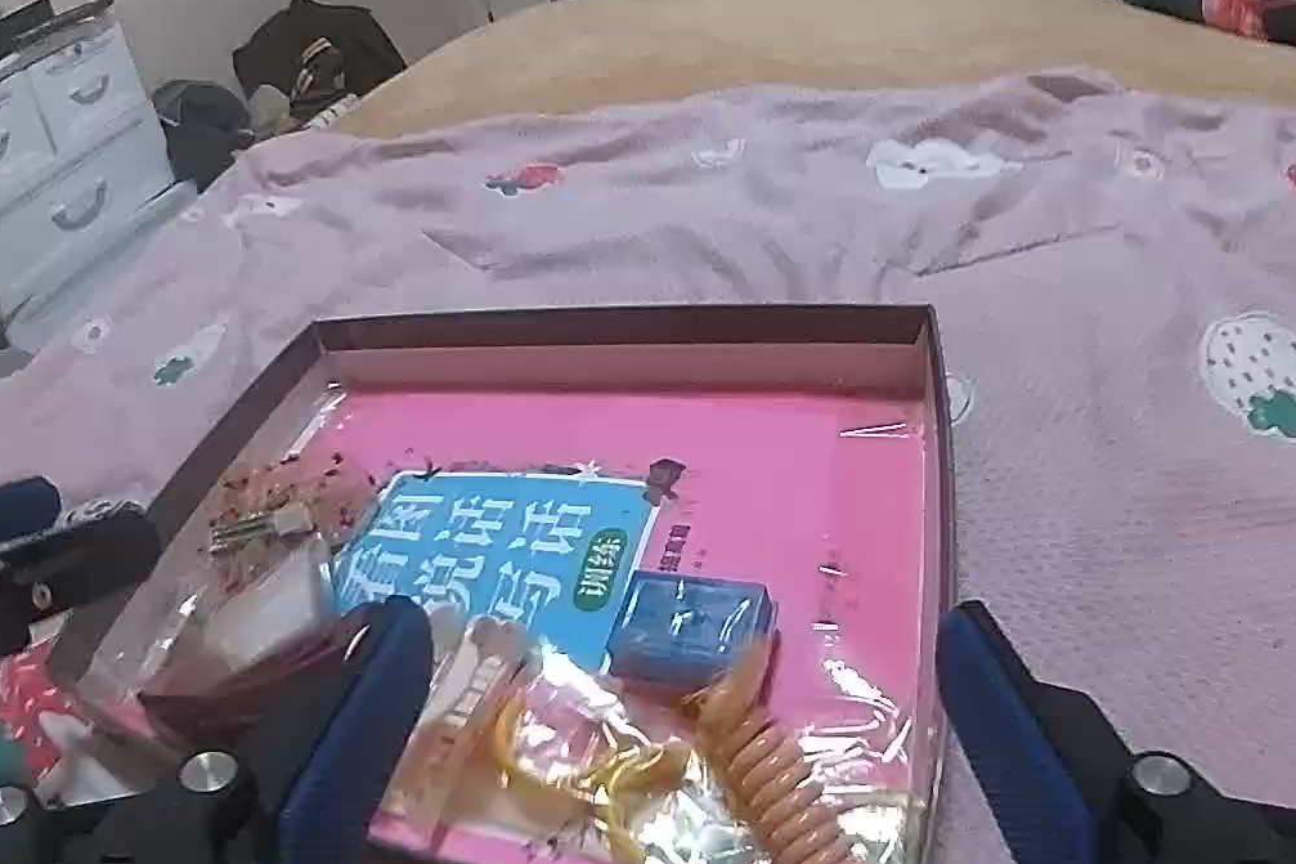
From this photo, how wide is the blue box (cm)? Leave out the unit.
3.8
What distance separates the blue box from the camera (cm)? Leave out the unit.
21.1
